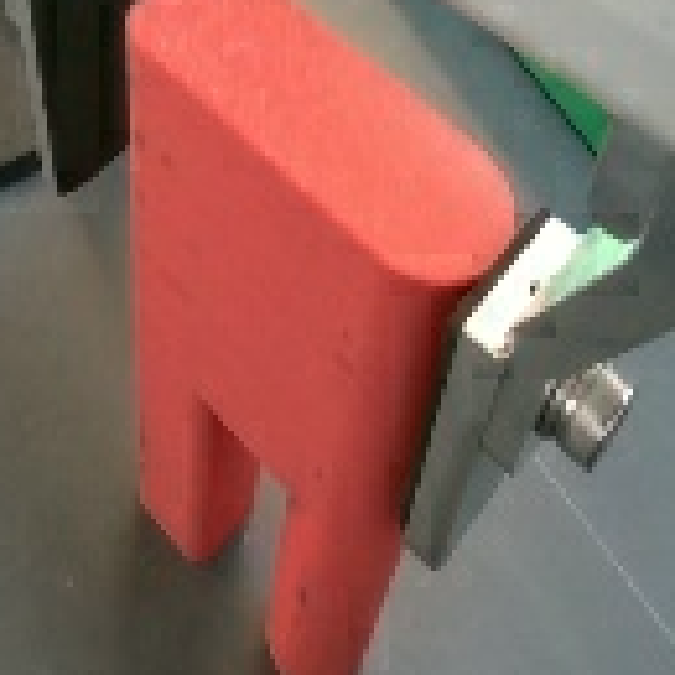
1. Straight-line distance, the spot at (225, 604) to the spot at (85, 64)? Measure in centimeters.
approx. 9.6 cm
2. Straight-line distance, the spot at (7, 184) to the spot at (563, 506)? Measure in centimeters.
approx. 17.6 cm
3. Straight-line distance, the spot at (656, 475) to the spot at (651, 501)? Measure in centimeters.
approx. 0.7 cm
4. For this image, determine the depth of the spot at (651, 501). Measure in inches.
approx. 8.8 in
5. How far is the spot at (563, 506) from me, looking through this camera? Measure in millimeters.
approx. 218 mm
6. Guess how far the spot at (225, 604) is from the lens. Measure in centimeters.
approx. 18.7 cm
